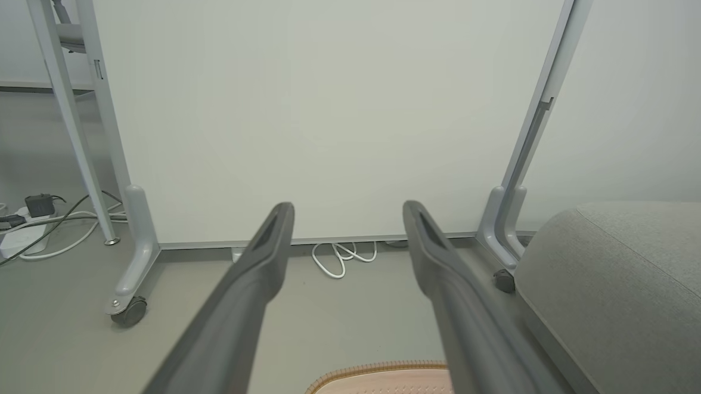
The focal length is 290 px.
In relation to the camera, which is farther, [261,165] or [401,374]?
[261,165]

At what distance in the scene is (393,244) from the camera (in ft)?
3.144

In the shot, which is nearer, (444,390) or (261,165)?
(444,390)

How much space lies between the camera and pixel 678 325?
35.7 cm

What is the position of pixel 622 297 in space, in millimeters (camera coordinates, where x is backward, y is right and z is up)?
(-431, 424, -157)

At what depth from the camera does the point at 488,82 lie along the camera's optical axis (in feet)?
2.266

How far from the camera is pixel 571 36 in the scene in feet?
2.182

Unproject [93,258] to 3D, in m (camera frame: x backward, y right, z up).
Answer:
(-0.800, -0.708, -0.170)

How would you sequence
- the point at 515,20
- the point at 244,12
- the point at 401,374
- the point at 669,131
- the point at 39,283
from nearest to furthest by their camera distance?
the point at 401,374 → the point at 244,12 → the point at 515,20 → the point at 39,283 → the point at 669,131

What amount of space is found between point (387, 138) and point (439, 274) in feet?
2.200

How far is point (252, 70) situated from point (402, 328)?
66.1cm

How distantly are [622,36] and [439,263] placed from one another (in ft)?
3.228

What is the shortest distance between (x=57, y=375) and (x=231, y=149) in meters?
0.542

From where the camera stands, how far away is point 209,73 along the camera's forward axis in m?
0.584

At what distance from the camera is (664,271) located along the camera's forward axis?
39.8 centimetres

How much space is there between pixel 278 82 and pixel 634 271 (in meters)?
0.717

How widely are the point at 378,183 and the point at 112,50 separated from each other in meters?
0.628

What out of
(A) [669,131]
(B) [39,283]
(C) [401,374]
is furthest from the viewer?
(A) [669,131]

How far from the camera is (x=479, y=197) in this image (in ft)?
2.822

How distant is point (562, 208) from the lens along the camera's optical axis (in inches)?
36.91

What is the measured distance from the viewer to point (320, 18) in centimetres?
56.9

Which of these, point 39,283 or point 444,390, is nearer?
point 444,390

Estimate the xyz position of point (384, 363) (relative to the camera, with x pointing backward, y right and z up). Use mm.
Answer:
(-443, 52, -252)
